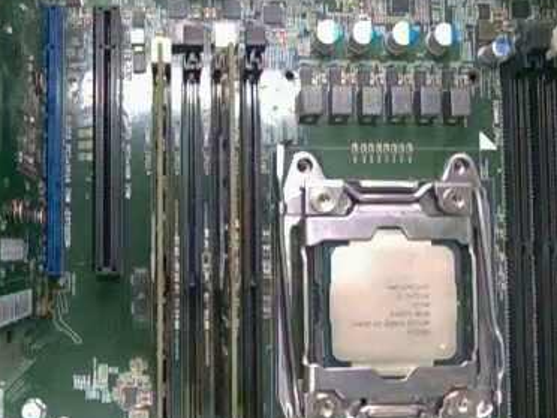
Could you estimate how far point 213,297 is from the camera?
20.0cm

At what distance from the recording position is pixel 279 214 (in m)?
0.205

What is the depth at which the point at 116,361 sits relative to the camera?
0.194 meters

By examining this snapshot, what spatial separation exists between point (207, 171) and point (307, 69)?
5.1cm

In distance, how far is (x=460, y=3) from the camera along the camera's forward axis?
22.6 centimetres

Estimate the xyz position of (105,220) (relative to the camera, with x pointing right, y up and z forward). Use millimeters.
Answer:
(-58, -4, 195)

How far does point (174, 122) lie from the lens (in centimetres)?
20.2

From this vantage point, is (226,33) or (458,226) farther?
(458,226)

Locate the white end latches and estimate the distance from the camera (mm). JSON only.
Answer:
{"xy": [226, 35], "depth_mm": 191}

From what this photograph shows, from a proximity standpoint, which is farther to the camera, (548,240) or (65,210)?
(548,240)

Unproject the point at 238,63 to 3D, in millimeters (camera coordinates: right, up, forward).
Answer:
(-14, 49, 204)

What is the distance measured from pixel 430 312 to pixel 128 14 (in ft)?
0.479

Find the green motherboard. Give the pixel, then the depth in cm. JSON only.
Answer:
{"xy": [101, 375], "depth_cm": 19.3}

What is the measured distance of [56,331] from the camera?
19.2 centimetres

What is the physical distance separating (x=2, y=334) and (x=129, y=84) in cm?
9.7

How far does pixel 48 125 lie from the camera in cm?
18.9

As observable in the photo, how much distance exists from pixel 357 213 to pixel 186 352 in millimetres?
75

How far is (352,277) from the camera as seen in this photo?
0.668 feet
